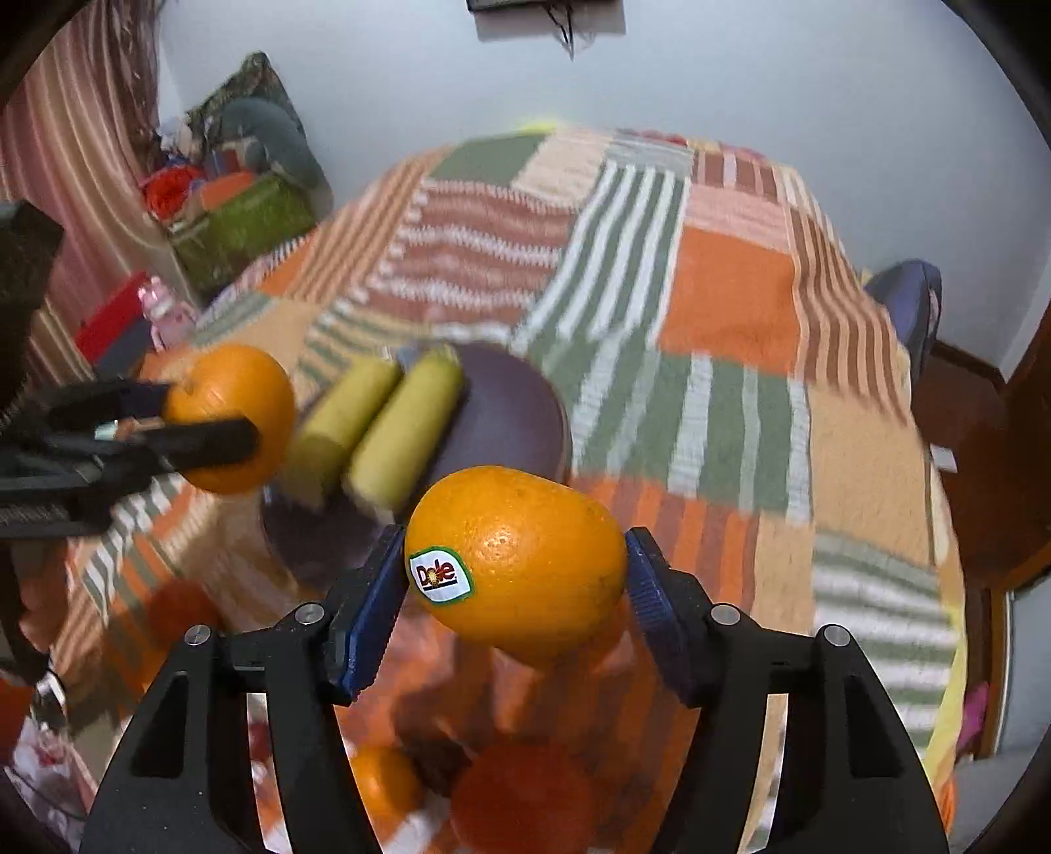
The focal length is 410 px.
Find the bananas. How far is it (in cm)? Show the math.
Position in the image: (381, 433)
Edges: (378, 414), (438, 447)
Size in pixels = √((438 − 378)² + (447 − 414)²) = 68 px
Real size ≈ 3.9 cm
Distance = focal length × real size ÷ size in pixels = 410 × 3.9 ÷ 68 = 23.5 cm
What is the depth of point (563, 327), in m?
0.31
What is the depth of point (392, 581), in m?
0.10
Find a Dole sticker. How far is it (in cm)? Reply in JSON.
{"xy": [440, 576], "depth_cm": 9.5}
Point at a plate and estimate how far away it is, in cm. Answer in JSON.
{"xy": [513, 406], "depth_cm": 24.2}
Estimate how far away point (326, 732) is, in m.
0.05
